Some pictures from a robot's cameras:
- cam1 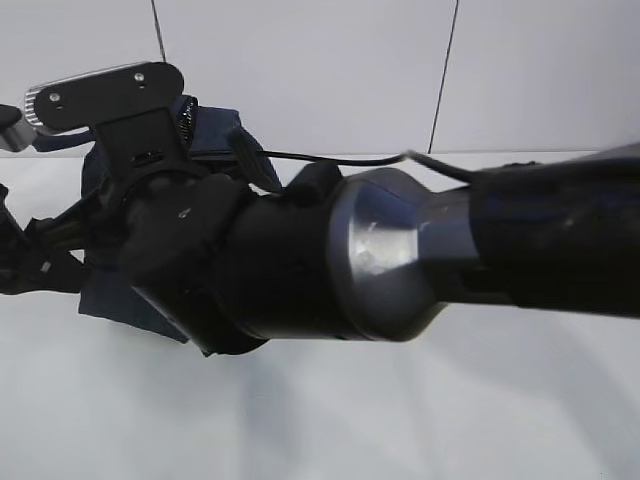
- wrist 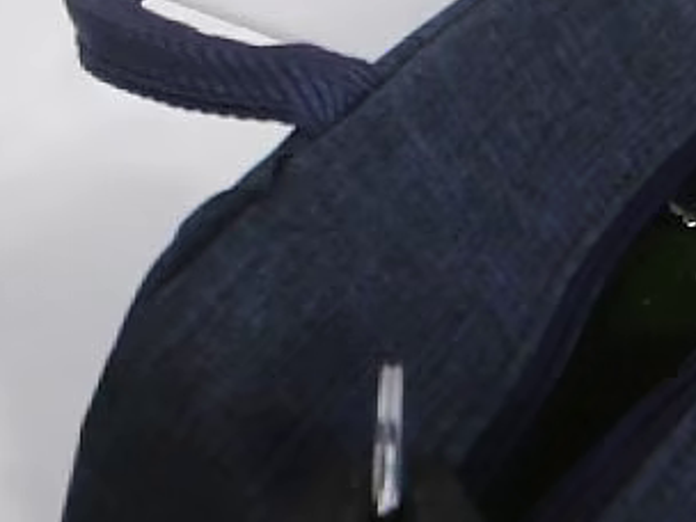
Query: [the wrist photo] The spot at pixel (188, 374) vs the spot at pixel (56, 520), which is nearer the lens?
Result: spot at pixel (188, 374)
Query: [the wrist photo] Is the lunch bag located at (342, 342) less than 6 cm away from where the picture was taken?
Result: No
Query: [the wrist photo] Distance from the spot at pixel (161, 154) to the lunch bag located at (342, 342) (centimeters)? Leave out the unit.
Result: 38.6
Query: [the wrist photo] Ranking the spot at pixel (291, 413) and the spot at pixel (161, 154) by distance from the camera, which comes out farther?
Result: spot at pixel (161, 154)
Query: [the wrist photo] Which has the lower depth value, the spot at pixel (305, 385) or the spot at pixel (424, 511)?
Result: spot at pixel (424, 511)
